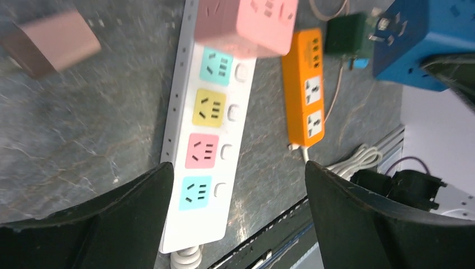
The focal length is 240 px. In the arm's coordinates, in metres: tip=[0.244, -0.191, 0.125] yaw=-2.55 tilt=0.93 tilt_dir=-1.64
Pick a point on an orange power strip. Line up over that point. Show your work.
Orange power strip: at (302, 63)
Spot straight below the gripper: (174, 141)
Offset right in the image ≈ 0.176 m
Offset up in the image ≈ 0.078 m
Image right, in the arm's axes = (cos(yaw), sin(yaw)) = (cos(-2.55), sin(-2.55)) = (-0.830, -0.558)
Image up, in the arm's axes = (-sin(yaw), cos(yaw)) = (0.558, -0.830)
Move = offset right · image right + offset up · image up = 0.176 · (-0.830, -0.558) + 0.078 · (0.558, -0.830) = (-0.103, -0.163) m
Goal = tip + move = (0.244, -0.191) + (-0.103, -0.163) = (0.141, -0.354) m
Length of the move = √((-0.103)² + (-0.163)²) = 0.193 m
Already lined up (within 0.02 m)? 0.193 ≥ 0.02, so no
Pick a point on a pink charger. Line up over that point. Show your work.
Pink charger: at (245, 27)
Spot straight below the gripper: (174, 141)
Offset right in the image ≈ 0.028 m
Offset up in the image ≈ 0.088 m
Image right, in the arm's axes = (cos(yaw), sin(yaw)) = (cos(-2.55), sin(-2.55)) = (-0.830, -0.558)
Image up, in the arm's axes = (-sin(yaw), cos(yaw)) = (0.558, -0.830)
Move = offset right · image right + offset up · image up = 0.028 · (-0.830, -0.558) + 0.088 · (0.558, -0.830) = (0.026, -0.089) m
Goal = tip + move = (0.244, -0.191) + (0.026, -0.089) = (0.270, -0.280) m
Length of the move = √(0.026² + (-0.089)²) = 0.093 m
Already lined up (within 0.02 m)? 0.093 ≥ 0.02, so no
